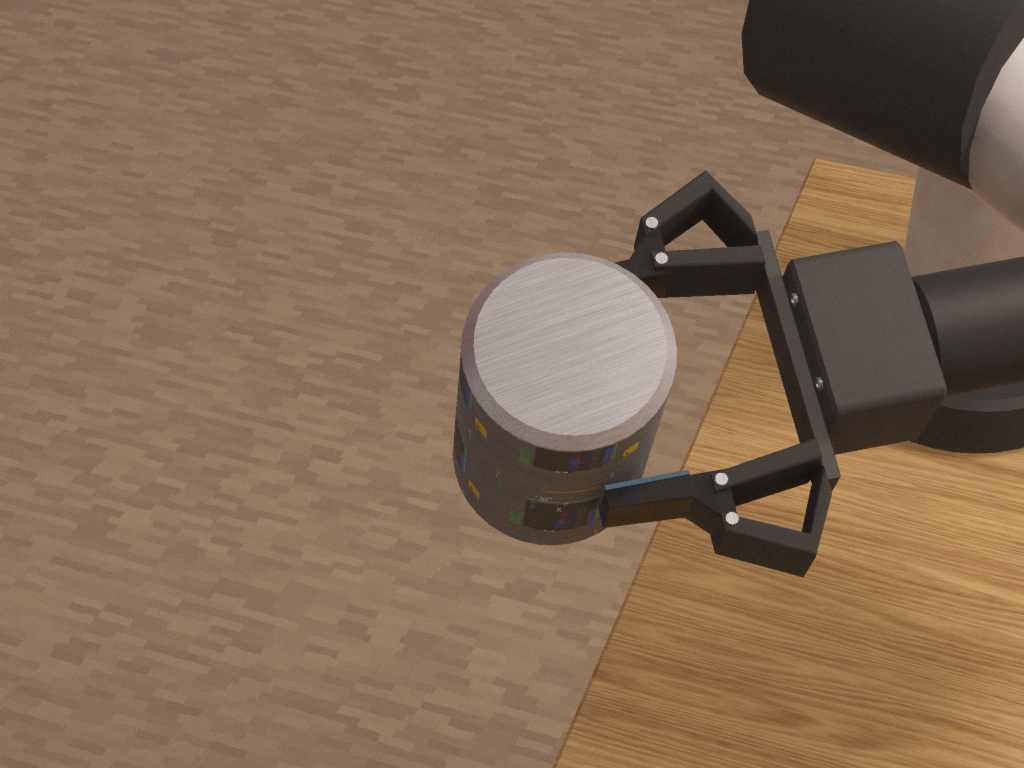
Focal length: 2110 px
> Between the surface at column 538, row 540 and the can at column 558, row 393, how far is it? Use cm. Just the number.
10.2
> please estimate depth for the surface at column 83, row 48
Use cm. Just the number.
291.6
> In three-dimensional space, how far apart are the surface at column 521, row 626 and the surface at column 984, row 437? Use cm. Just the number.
113.2
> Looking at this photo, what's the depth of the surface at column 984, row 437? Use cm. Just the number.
101.9
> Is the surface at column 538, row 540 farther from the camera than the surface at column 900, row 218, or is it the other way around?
surface at column 900, row 218
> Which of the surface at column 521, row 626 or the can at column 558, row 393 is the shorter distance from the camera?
can at column 558, row 393
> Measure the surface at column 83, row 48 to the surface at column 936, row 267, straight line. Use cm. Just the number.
211.4
